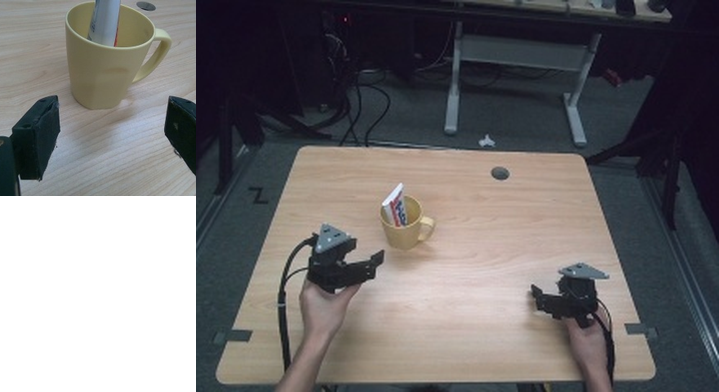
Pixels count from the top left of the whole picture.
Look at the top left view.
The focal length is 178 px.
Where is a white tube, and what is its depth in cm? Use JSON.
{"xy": [104, 20], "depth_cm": 13.6}
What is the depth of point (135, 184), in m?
0.18
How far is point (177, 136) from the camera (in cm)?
8.9
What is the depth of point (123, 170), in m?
0.18
